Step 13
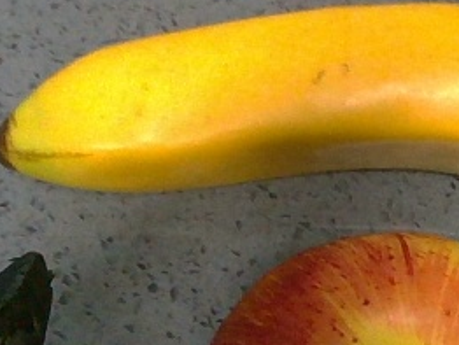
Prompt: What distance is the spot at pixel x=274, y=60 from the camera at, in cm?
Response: 14.9

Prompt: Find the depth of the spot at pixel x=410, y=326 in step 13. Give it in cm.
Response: 10.0

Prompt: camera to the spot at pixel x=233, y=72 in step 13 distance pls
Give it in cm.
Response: 15.0

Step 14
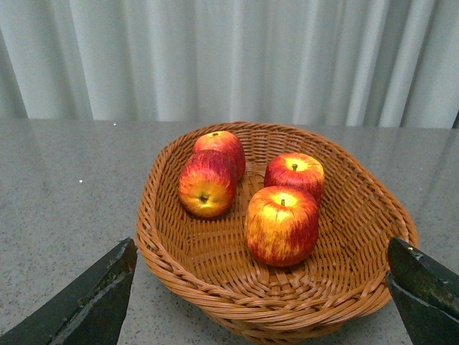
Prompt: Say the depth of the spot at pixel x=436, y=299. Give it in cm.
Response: 7.6

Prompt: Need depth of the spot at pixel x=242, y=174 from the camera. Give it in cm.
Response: 39.6

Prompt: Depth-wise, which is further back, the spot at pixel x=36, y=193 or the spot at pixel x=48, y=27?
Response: spot at pixel x=48, y=27

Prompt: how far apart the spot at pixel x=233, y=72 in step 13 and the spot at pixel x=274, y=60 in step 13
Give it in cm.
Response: 0.9

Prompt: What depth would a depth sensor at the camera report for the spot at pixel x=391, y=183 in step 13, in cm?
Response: 17.3

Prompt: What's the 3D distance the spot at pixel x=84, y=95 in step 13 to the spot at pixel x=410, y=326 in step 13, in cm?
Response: 8.7

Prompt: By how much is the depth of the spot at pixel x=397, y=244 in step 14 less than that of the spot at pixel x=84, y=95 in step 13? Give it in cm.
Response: 6.1

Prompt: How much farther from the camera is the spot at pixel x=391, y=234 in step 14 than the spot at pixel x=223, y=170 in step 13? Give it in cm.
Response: 9.1

